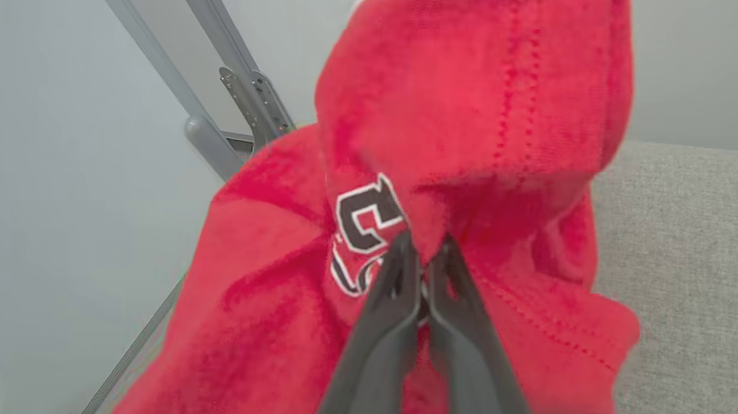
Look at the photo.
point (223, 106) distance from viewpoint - 0.712 m.
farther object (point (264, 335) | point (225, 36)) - Point (225, 36).
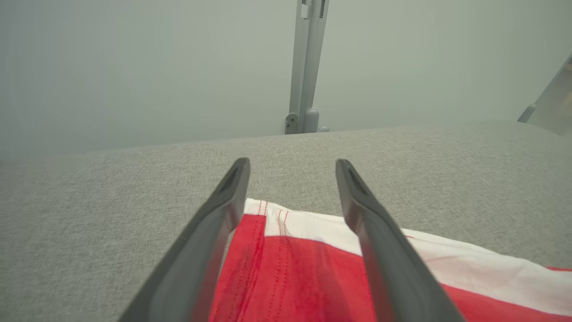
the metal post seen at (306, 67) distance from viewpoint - 0.538 m.
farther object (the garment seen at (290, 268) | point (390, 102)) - Point (390, 102).
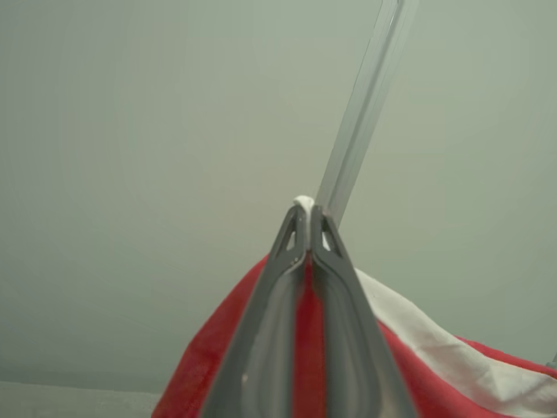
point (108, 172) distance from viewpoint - 0.462 m.
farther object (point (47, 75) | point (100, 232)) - Point (100, 232).
